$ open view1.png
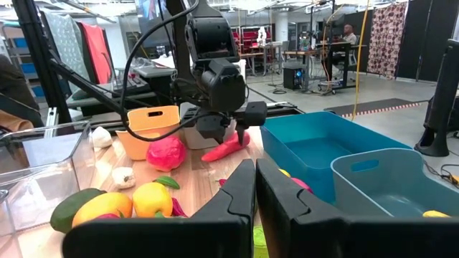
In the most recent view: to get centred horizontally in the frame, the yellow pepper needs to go right.
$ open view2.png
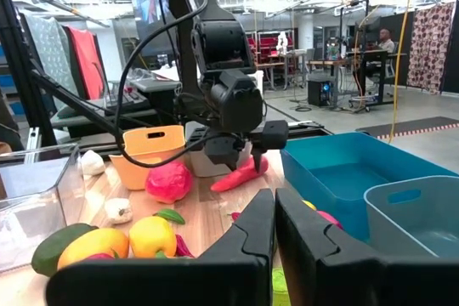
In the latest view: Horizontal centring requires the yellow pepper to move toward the right.
